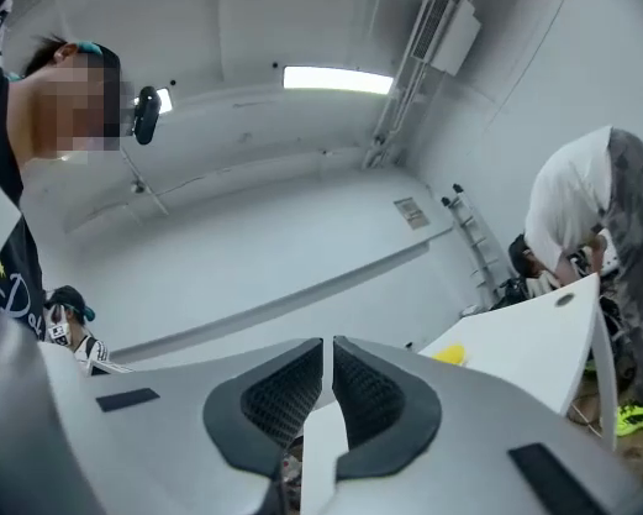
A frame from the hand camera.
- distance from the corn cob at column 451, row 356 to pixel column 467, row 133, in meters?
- Straight line: 3.170 meters.
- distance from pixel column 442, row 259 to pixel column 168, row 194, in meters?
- Straight line: 3.987 meters.
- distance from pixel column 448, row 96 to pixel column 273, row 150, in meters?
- Straight line: 2.809 meters.
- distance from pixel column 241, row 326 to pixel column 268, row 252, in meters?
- Straight line: 0.875 meters.
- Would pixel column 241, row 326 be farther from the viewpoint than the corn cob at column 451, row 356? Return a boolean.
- True
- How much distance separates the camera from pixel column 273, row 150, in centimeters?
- The camera is 225.9 centimeters from pixel column 273, row 150.
